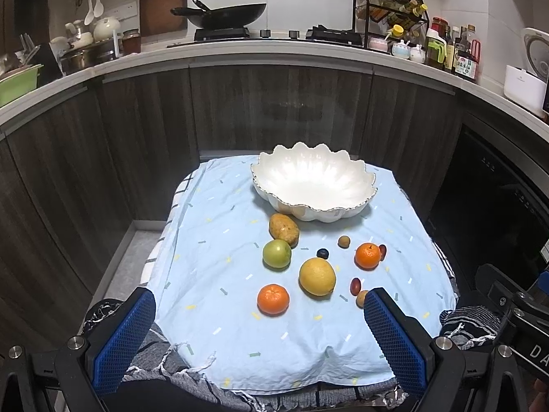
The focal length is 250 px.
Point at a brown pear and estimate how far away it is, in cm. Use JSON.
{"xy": [284, 229], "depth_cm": 45.5}
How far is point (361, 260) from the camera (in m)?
0.405
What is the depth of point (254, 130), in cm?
81.5
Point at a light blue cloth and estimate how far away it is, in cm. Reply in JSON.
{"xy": [221, 308], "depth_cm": 35.6}
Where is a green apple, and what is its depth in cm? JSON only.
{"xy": [276, 253], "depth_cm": 39.9}
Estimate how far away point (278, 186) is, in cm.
60.0
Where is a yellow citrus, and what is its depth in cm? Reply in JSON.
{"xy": [317, 276], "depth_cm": 35.4}
